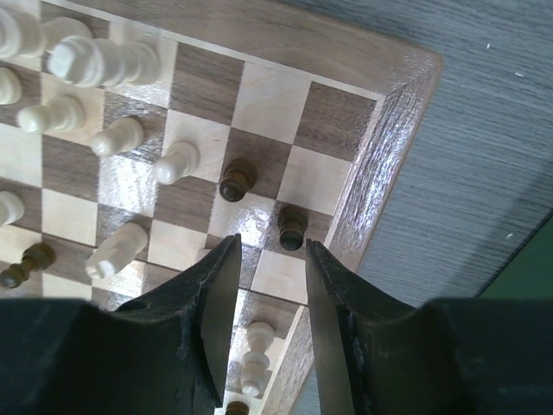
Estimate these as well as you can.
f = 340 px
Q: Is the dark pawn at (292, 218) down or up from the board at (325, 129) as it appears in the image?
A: down
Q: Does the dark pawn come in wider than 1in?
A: No
